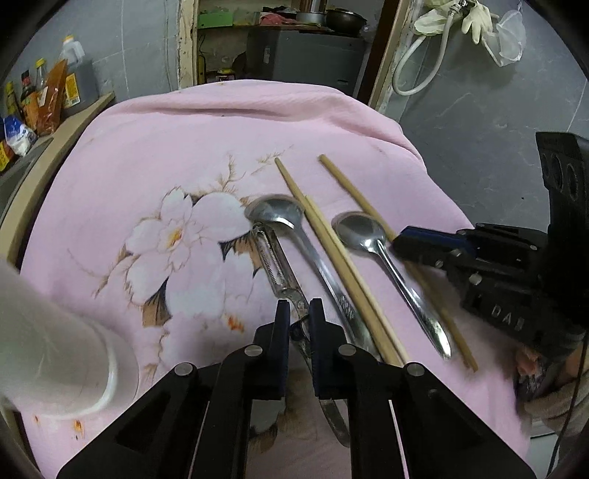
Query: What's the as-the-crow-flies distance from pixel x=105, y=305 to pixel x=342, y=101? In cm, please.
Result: Looks like 32.4 centimetres.
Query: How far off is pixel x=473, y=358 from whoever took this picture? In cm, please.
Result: It's roughly 11.7 centimetres from the lens.
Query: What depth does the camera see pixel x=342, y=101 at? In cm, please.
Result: Roughly 24.3 centimetres.
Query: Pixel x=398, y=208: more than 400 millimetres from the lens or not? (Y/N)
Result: N
